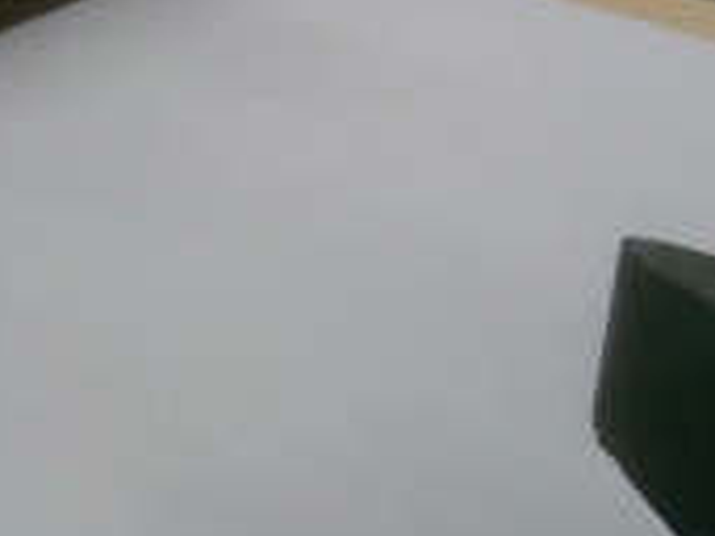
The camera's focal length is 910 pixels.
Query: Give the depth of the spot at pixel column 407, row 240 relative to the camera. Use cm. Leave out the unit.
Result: 32.4
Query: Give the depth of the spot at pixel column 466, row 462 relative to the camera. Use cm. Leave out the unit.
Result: 25.3
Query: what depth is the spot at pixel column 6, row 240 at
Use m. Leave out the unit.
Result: 0.309
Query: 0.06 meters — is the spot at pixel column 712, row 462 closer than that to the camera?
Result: No
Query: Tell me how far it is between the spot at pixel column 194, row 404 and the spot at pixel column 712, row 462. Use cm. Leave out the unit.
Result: 18.6
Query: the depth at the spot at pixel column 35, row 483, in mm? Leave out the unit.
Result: 234
